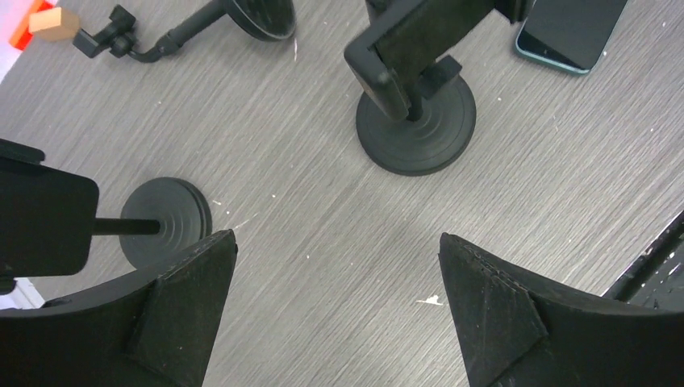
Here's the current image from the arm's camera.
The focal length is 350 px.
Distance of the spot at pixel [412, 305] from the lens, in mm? Depth: 327 mm.
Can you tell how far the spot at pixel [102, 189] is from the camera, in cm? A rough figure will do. The camera is 42 cm from the spot at pixel [102, 189].
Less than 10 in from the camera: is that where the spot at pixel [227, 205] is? no
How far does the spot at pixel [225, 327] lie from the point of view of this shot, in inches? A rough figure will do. 15 in.
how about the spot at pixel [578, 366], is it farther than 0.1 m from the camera no
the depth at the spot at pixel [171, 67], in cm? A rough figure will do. 41 cm, roughly.
